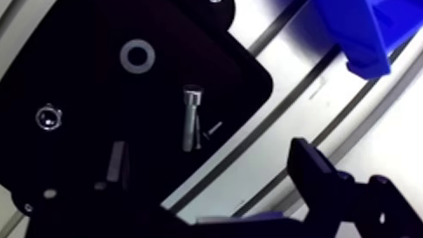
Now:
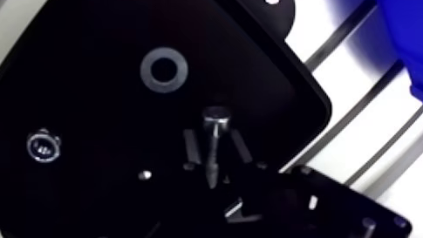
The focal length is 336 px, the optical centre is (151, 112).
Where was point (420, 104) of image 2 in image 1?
[363, 81]
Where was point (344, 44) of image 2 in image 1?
[283, 32]
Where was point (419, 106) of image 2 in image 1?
[364, 84]
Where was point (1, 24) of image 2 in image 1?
[18, 26]
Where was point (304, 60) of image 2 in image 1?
[247, 47]
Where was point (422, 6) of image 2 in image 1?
out of view
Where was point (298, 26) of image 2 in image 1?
[240, 20]
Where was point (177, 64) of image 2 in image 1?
[147, 51]
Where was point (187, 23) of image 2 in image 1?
[153, 21]
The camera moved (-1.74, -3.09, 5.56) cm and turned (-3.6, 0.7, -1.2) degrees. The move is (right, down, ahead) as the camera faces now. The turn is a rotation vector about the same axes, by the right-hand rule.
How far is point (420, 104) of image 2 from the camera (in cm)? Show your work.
Same point in image 1: (363, 81)
Lens distortion: too large to triangulate
Depth by eye ≈ 18.3 cm
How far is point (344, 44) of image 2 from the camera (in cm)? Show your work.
Same point in image 1: (283, 32)
Lens distortion: too large to triangulate
Depth by eye ≈ 16.7 cm
